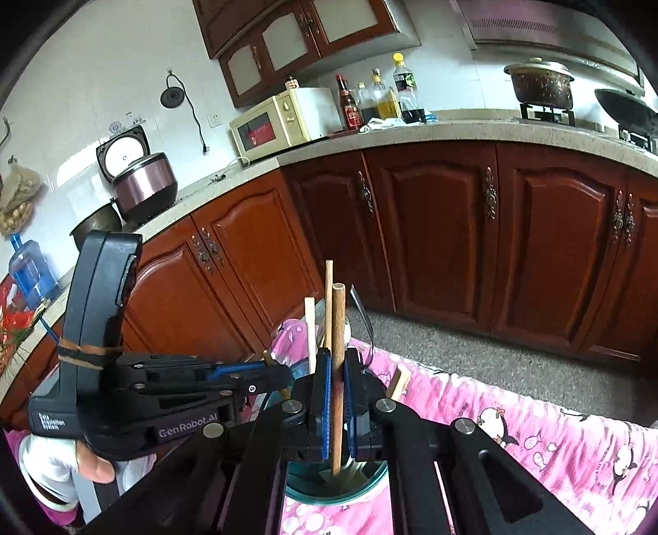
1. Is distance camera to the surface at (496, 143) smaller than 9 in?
nope
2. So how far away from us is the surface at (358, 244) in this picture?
approximately 96.4 cm
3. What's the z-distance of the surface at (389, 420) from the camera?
approximately 7.3 cm
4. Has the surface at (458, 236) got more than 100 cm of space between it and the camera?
nope
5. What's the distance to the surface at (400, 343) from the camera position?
approximately 104.9 cm
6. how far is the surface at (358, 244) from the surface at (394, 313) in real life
approximately 39.0 cm
